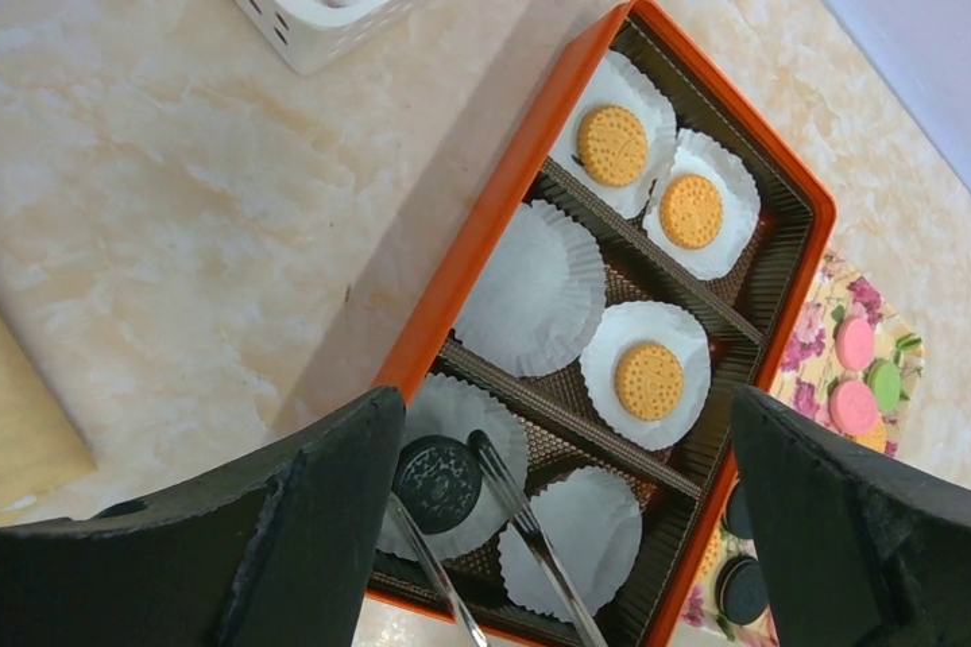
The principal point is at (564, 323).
### Locate the black cookie in 3D relative to the camera. Output x, y, z in inches, where the axes are x right, y down, z forward.
(-2.4, 3.0, 10.9)

